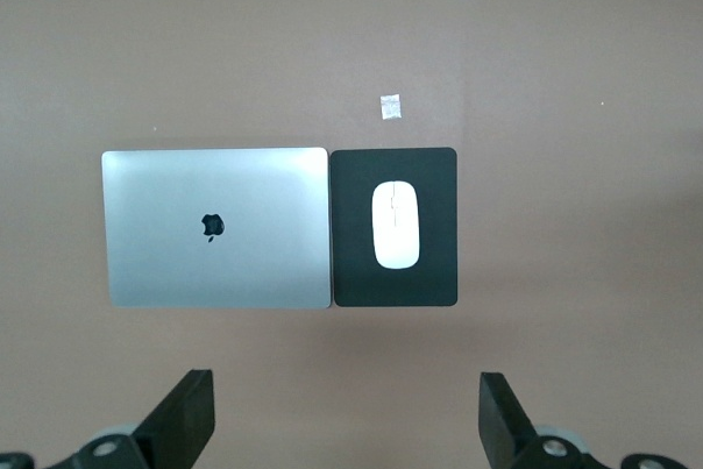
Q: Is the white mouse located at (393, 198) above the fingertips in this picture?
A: Yes.
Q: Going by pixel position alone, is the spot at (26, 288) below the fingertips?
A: No.
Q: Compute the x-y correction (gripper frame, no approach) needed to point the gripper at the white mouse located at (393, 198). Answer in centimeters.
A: Right: 3.3 cm, then up: 4.3 cm.
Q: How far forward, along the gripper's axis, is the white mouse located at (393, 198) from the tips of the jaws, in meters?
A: 0.424 m.
